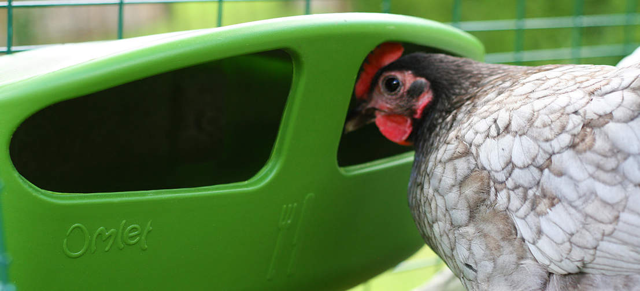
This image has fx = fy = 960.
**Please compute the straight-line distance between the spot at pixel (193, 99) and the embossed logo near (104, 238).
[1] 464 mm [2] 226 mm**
2

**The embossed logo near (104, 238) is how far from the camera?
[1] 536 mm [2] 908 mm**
1

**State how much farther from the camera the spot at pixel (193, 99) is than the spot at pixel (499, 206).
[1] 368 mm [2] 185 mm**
2

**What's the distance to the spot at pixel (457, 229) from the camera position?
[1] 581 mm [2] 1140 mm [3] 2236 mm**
1

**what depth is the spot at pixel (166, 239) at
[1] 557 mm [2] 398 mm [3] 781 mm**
1

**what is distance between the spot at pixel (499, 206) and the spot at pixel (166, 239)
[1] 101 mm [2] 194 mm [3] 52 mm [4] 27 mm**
2

